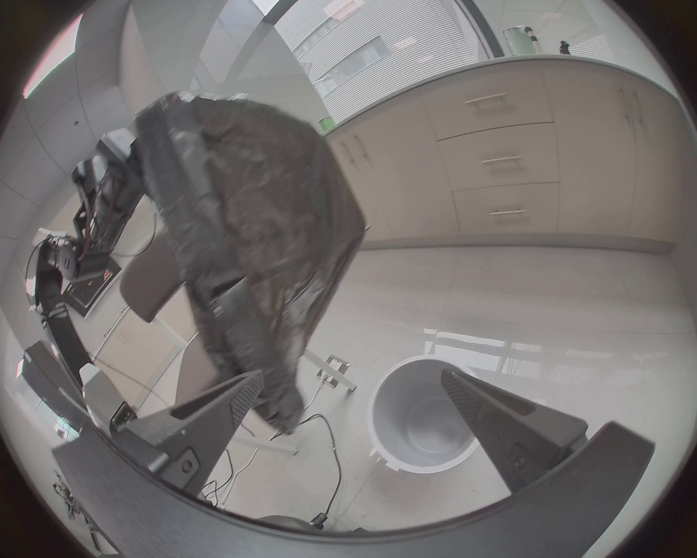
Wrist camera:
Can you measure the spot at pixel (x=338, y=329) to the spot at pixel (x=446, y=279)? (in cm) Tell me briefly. Roughly 57.0 centimeters.
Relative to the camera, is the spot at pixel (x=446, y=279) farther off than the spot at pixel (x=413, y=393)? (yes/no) yes
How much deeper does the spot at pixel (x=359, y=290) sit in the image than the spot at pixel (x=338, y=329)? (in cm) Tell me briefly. Around 14.6 centimeters deeper.
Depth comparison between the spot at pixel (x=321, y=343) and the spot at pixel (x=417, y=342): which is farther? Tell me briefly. Probably the spot at pixel (x=321, y=343).
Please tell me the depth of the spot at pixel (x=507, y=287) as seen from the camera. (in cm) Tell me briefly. Around 61.6 centimeters.
